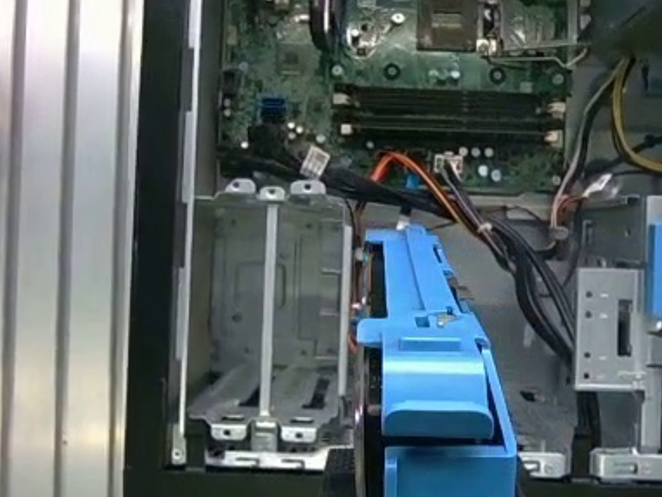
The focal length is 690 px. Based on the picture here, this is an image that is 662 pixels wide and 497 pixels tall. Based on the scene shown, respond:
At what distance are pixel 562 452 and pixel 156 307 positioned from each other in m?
0.207

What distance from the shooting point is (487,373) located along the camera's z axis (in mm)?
114

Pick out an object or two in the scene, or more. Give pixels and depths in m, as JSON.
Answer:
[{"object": "disk", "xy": [430, 435], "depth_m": 0.106}]

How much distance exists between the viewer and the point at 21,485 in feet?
1.712

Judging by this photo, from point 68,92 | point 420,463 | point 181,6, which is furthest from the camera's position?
point 68,92

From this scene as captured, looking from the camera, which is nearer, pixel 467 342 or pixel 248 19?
pixel 467 342

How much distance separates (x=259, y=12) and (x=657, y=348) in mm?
338

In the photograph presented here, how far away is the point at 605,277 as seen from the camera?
0.331 m

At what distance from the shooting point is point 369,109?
47.2cm

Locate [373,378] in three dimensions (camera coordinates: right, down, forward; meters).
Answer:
(0.008, 0.023, 0.123)

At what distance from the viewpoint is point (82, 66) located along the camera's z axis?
51.3cm

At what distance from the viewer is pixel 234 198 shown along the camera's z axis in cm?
35.3

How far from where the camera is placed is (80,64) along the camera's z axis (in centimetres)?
51.3

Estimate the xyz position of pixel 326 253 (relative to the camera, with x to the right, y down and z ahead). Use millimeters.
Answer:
(-3, 3, 501)

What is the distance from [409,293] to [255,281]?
35.5 cm

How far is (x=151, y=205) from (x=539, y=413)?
278 mm

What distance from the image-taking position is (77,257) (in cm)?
51.6
